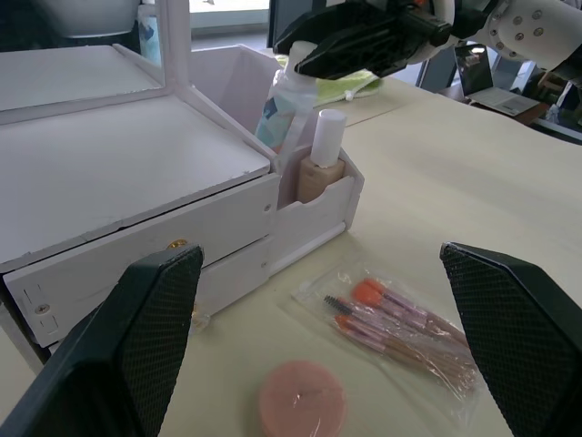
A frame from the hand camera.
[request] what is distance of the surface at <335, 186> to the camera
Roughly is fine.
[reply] 316 mm
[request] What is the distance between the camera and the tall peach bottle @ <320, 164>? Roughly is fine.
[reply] 320 mm
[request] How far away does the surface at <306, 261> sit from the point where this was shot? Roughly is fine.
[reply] 327 mm
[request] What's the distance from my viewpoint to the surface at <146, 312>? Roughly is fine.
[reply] 65 mm
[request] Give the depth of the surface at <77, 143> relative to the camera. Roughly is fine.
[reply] 220 mm
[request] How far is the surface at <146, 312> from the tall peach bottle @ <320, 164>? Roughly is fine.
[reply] 268 mm
